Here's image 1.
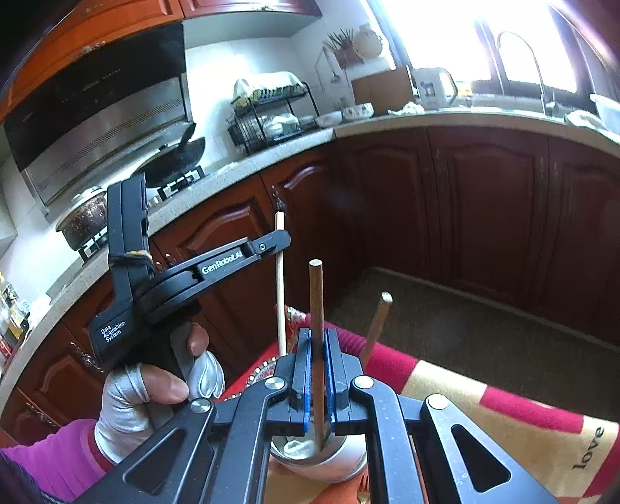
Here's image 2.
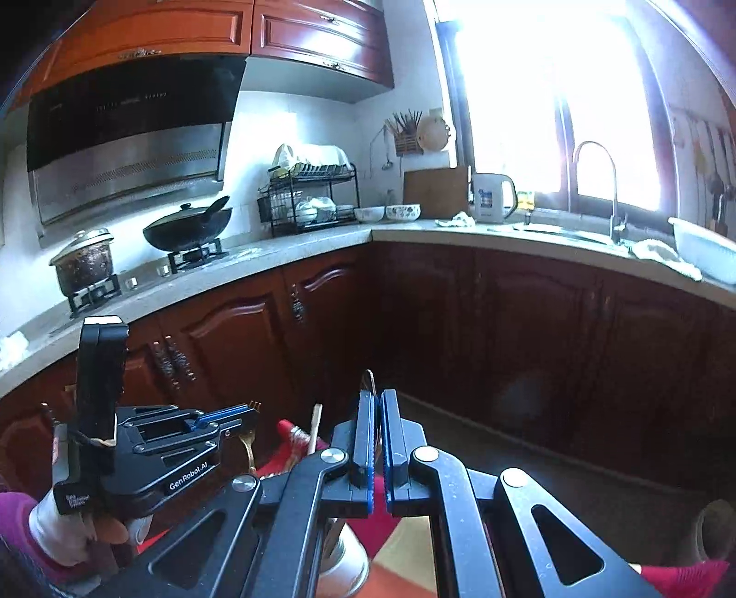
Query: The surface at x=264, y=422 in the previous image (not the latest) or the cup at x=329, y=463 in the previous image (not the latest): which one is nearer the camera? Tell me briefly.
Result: The surface at x=264, y=422 in the previous image (not the latest) is closer.
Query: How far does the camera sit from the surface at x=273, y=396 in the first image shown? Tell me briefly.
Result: 7.3cm or so.
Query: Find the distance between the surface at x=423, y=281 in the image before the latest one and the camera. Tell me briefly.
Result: Roughly 104.9cm from the viewpoint.
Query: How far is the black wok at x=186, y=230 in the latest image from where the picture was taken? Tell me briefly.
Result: Approximately 68.1cm.
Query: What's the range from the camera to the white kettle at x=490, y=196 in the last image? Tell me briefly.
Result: Depth: 103.2cm.
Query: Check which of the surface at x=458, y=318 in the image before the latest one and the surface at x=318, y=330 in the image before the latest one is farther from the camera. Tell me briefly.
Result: The surface at x=458, y=318 in the image before the latest one.
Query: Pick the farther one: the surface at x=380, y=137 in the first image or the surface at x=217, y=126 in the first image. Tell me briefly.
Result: I think the surface at x=217, y=126 in the first image.
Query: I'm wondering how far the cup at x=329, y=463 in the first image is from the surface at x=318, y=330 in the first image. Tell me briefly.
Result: Just about 14.2cm.
